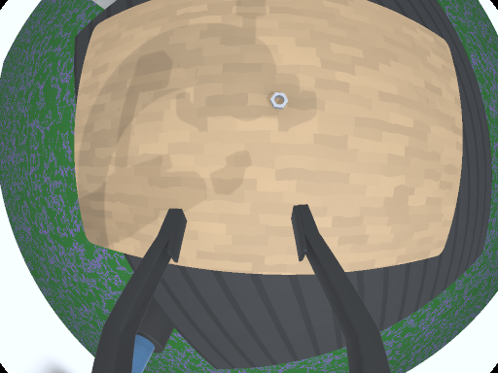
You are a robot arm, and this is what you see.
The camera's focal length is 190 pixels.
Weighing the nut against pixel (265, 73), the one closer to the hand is the nut.
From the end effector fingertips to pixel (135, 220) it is one hundred eighty-three millimetres.
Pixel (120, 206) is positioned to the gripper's left.
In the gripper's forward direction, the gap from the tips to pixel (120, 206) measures seventy-one millimetres.
